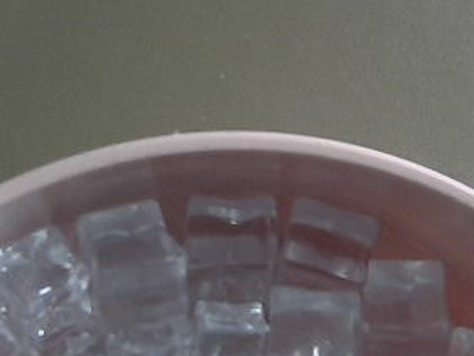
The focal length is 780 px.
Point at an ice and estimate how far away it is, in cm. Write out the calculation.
Location: (230, 329)
Opposite edges: (192, 346), (266, 348)
Span in the image = sqrt((266 - 192)^2 + (348 - 346)^2) = 74 px
Real span ≈ 1.8 cm
Depth = focal length * real span / span in the image = 780 * 1.8 / 74 = 19.0 cm
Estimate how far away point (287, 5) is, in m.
0.245
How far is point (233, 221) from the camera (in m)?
0.194
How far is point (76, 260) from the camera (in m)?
0.190
